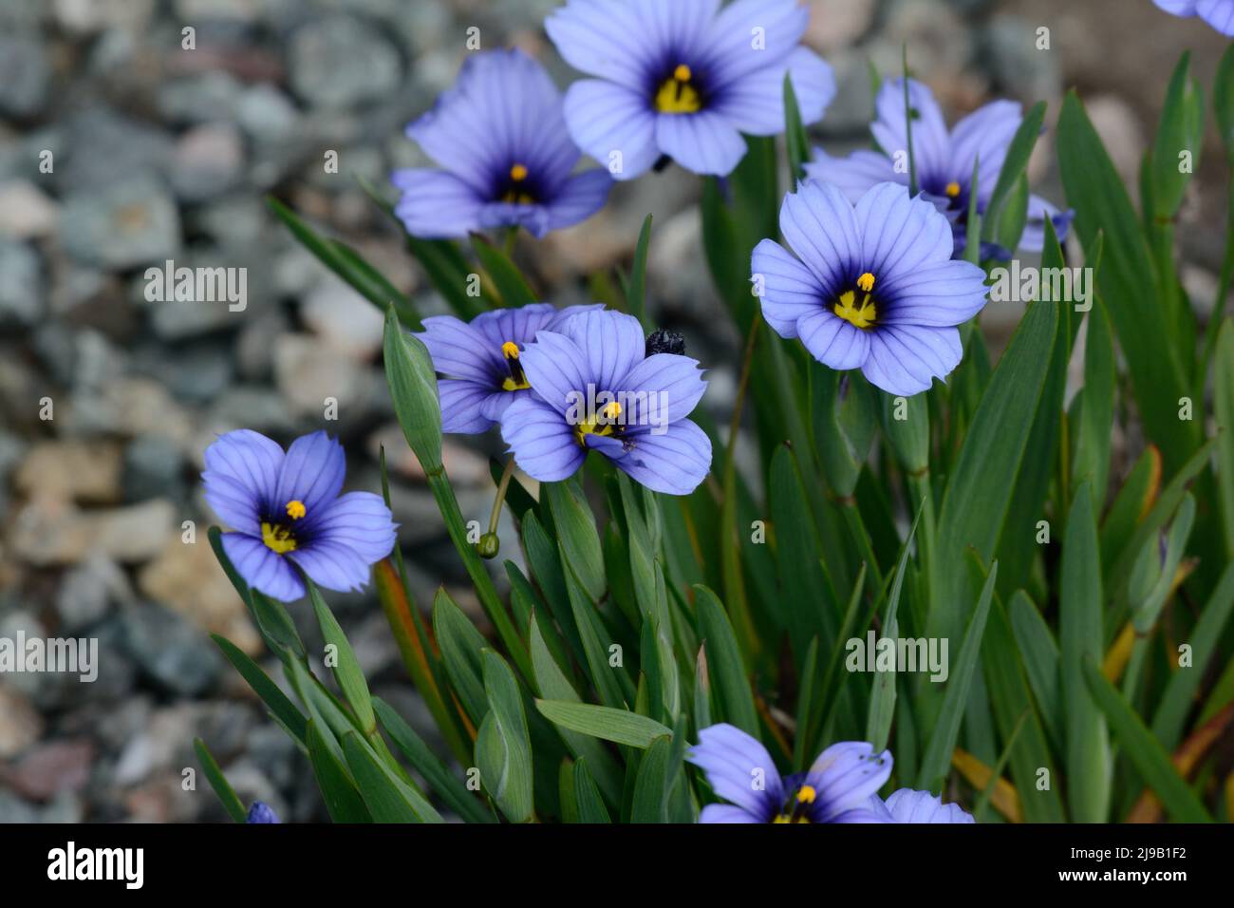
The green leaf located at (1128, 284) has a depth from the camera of 25 cm.
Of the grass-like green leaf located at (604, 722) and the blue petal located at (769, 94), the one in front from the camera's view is the grass-like green leaf.
